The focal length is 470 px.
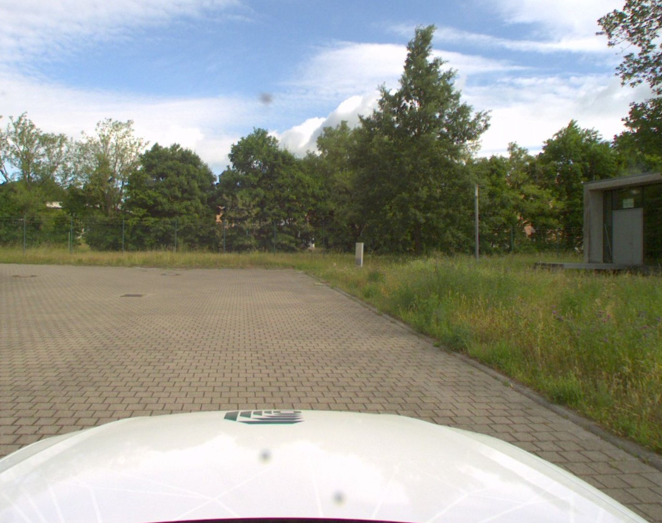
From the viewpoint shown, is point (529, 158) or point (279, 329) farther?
point (529, 158)

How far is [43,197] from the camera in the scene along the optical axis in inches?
1375

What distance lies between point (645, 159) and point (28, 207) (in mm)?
40871

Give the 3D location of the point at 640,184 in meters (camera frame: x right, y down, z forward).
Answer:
(13.74, -3.56, 23.89)

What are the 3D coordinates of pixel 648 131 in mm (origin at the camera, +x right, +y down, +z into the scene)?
(7543, -3166, 12733)

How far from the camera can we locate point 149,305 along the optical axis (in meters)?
10.5

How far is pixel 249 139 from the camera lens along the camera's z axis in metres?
40.5

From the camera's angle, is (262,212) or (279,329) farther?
(262,212)

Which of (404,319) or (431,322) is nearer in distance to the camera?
(431,322)

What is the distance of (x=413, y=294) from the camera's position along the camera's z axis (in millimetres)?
9648

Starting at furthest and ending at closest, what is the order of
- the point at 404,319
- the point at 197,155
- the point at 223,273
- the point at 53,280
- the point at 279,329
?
the point at 197,155 → the point at 223,273 → the point at 53,280 → the point at 404,319 → the point at 279,329

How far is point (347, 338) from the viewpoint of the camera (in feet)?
23.7

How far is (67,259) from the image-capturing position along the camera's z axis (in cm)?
2179

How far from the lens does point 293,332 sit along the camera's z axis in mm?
7689

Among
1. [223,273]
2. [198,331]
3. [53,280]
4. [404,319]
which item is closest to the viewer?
[198,331]

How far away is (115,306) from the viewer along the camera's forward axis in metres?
10.0

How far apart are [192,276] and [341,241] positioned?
24163 millimetres

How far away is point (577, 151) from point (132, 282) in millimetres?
43749

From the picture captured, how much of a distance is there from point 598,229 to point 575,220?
807 inches

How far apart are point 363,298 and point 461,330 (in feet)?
15.8

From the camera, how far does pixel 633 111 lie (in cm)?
1265

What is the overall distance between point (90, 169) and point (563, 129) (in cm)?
4374

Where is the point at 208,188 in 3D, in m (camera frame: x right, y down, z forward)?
(-11.14, -6.40, 40.55)
